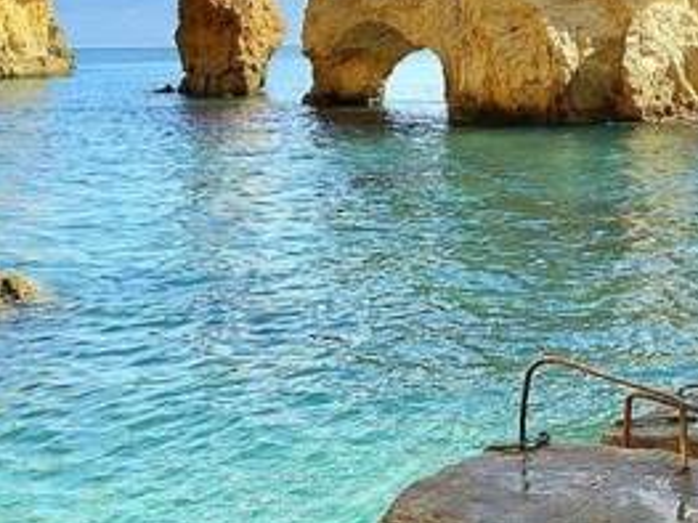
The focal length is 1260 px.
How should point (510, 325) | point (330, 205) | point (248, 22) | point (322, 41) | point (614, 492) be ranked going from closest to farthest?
point (614, 492), point (510, 325), point (330, 205), point (322, 41), point (248, 22)

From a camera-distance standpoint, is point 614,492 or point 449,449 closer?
point 614,492

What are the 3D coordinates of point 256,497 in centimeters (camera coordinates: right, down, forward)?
(-57, 150, 843)

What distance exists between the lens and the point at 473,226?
19375 mm

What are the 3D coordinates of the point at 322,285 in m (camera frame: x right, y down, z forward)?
(-0.29, 0.27, 15.65)

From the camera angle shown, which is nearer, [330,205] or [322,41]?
[330,205]

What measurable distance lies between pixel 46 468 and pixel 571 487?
459 cm

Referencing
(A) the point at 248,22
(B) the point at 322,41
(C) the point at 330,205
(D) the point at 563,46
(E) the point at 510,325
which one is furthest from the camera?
(A) the point at 248,22

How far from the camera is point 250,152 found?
111 feet

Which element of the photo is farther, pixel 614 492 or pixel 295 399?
pixel 295 399

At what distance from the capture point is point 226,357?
39.7 feet

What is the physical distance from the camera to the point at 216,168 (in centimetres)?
2991

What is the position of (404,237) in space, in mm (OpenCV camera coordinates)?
(854, -368, 18862)

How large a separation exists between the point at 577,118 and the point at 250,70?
3050 cm

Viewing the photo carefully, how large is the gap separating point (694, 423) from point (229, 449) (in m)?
3.78

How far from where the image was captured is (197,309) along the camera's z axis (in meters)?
14.4

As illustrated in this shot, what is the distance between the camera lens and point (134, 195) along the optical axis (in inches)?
992

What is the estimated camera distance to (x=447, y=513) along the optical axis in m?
5.45

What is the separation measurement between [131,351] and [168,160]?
20.5m

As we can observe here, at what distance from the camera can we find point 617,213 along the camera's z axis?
20050mm

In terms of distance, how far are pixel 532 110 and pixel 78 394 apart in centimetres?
2896

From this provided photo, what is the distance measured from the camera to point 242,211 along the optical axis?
22367mm

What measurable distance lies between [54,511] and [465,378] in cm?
391
